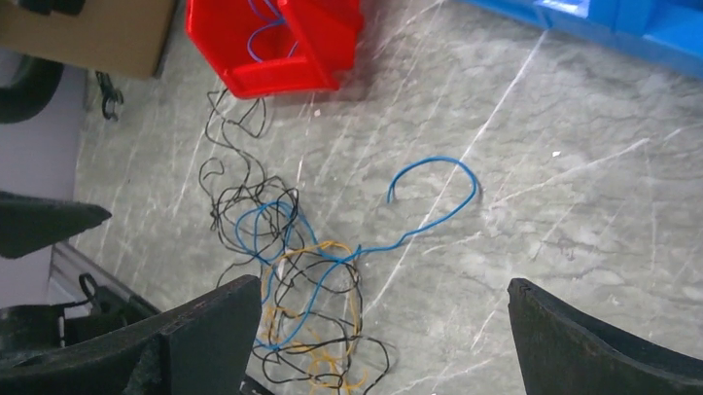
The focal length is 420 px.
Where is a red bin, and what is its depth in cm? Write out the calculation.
Pixel: (304, 73)
Opposite edges: (198, 49), (355, 49)
Apparent span = 355 - 198 = 157 px
Actual span ≈ 12.7 cm
Distance = focal length * actual span / apparent span = 420 * 12.7 / 157 = 34.0 cm
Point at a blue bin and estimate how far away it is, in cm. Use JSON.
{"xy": [682, 34], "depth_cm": 16.5}
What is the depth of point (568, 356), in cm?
9.5
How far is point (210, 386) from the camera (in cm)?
10.9
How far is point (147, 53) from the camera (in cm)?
48.1
